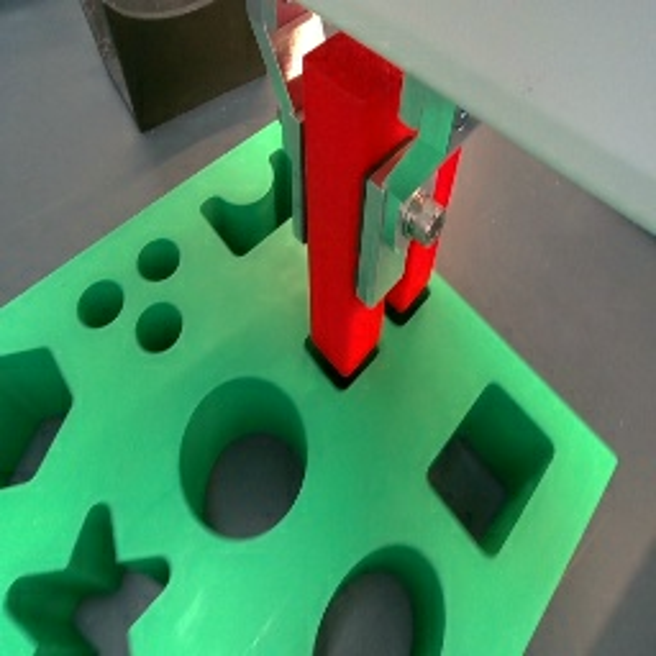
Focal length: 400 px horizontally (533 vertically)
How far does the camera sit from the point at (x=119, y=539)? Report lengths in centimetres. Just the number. 15.0
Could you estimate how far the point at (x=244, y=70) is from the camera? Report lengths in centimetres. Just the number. 34.7
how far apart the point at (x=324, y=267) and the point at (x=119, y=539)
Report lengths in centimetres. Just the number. 10.9
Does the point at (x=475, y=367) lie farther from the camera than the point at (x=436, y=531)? yep
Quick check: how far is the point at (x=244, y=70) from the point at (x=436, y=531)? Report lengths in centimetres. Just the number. 31.8
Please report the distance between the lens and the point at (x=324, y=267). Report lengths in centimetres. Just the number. 15.0
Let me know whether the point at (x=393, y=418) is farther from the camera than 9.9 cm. yep
